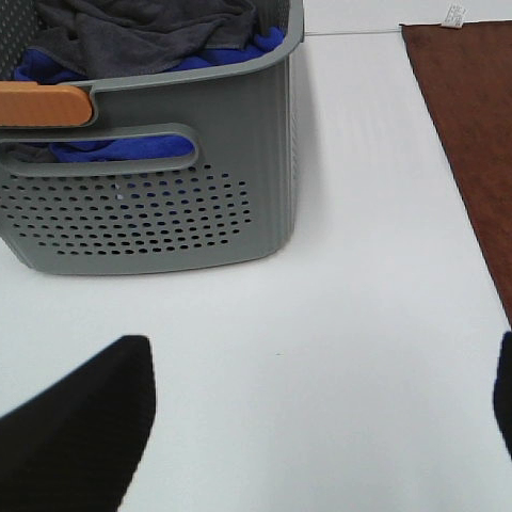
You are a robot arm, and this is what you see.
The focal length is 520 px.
in-plane offset from the gripper axis to the orange strip seen at <37, 105>: Left by 5.9 in, up by 1.4 in.
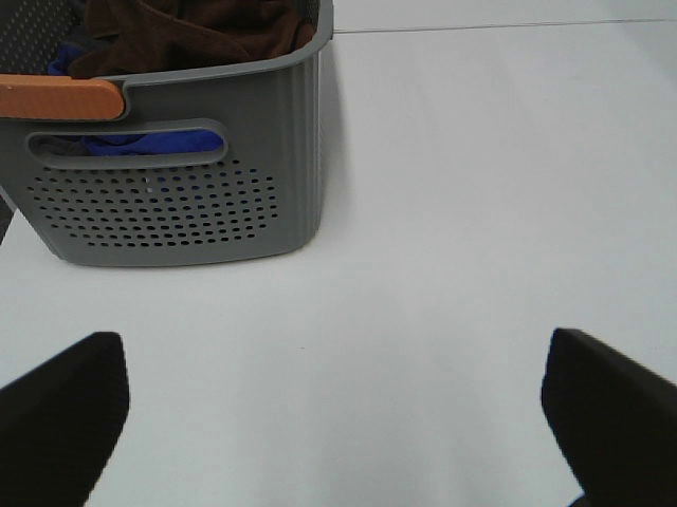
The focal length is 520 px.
in-plane offset from the gripper axis to the dark brown towel seen at <196, 32>: Left by 4.3 in, up by 2.8 in.
